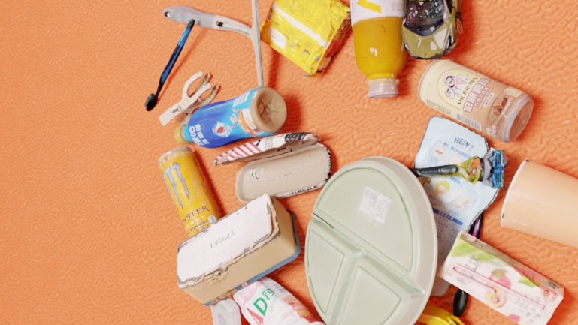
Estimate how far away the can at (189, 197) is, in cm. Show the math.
Edges: (172, 149), (205, 228)
Physical size across the view ~ 12.7 cm
Apparent size = sqrt((205 - 172)**2 + (228 - 149)**2) = 86 px
Focal length ~ 690 px
Distance = focal length * physical size / apparent size = 690 * 12.7 / 86 = 101.9 cm
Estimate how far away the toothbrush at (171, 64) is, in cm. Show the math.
Edges: (190, 20), (147, 110)
Physical size across the view ~ 15.4 cm
Apparent size = sqrt((190 - 147)**2 + (110 - 20)**2) = 100 px
Distance = focal length * physical size / apparent size = 690 * 15.4 / 100 = 106.3 cm
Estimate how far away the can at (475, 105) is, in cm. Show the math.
Edges: (421, 76), (527, 122)
Physical size across the view ~ 12.9 cm
Apparent size = sqrt((527 - 421)**2 + (122 - 76)**2) = 116 px
Distance = focal length * physical size / apparent size = 690 * 12.9 / 116 = 76.7 cm
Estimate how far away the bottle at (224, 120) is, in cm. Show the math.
Edges: (175, 131), (286, 106)
Physical size across the view ~ 16.0 cm
Apparent size = sqrt((286 - 175)**2 + (131 - 106)**2) = 114 px
Distance = focal length * physical size / apparent size = 690 * 16.0 / 114 = 96.8 cm
